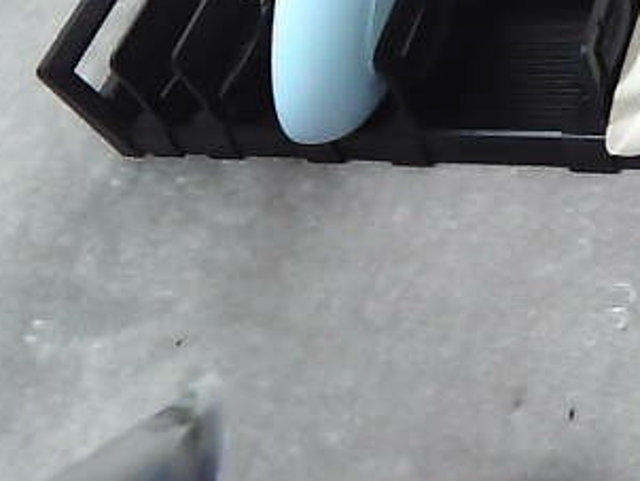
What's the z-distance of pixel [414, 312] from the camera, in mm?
440
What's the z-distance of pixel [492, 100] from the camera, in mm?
480
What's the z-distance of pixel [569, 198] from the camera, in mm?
431
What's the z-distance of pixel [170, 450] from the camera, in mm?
111
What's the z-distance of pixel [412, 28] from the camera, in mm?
452
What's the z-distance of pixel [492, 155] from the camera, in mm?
458
